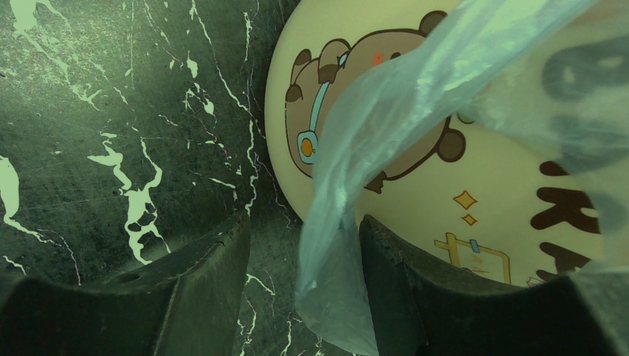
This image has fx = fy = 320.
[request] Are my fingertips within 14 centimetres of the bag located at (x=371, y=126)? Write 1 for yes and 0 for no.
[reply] 1
